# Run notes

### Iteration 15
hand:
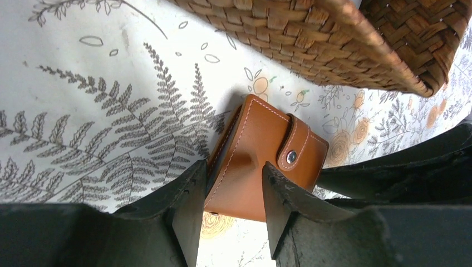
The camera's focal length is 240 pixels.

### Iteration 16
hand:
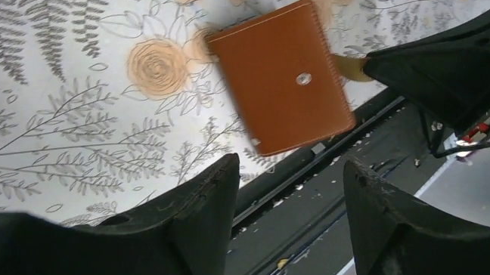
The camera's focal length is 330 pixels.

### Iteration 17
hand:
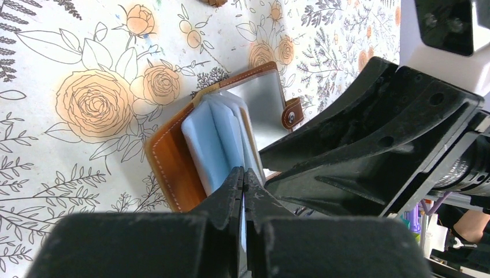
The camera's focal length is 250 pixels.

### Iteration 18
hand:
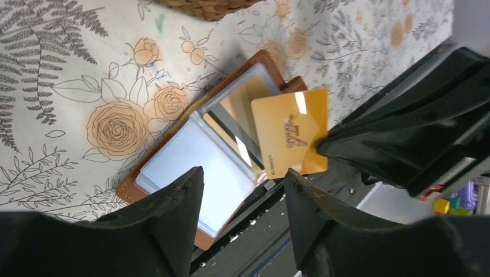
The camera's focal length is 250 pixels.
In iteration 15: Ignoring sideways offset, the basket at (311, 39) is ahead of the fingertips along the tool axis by 0.019 m.
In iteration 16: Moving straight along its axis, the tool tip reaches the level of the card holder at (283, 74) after 0.094 m.
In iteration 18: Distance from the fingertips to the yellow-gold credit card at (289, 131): 0.062 m.
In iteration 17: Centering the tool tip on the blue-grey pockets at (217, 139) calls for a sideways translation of 0.016 m left.
